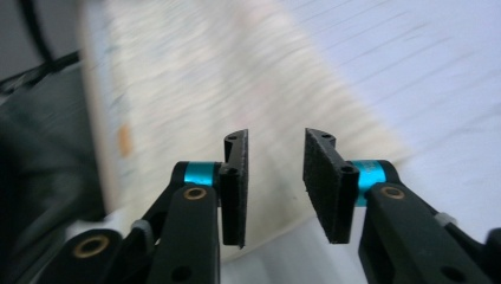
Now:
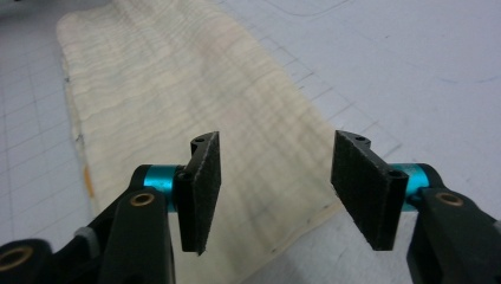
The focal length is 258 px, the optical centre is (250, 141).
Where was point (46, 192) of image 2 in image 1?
[173, 117]
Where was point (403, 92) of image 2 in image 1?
out of view
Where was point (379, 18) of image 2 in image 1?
out of view
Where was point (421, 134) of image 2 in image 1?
out of view
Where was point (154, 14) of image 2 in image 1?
out of view
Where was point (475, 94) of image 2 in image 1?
out of view
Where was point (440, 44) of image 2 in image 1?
out of view
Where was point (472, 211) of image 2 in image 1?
on the gripper
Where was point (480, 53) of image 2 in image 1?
out of view
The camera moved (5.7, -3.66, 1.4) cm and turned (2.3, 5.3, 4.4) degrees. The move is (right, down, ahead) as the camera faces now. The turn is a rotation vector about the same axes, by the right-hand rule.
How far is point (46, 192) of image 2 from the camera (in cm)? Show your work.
Same point in image 1: (173, 117)
Lens distortion: small
Corrected for the turn = (173, 117) rotated by (-2.3, -5.3, -4.4) degrees = (145, 134)
Disparity in x = 145 − 46 = 99 px
Pixels from centre = 145 − 250 = -105 px
Depth = (focal length × move right − pixels from centre × move ahead) ÷ disparity = (258 × 5.7 − (-105) × 1.4) ÷ 99 = (1470.6 − (-147)) ÷ 99 = 1617.6 ÷ 99 = 16.3 cm
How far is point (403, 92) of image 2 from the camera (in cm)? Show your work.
Same point in image 1: out of view, so can't triangulate
Depth ≈ 17.2 cm
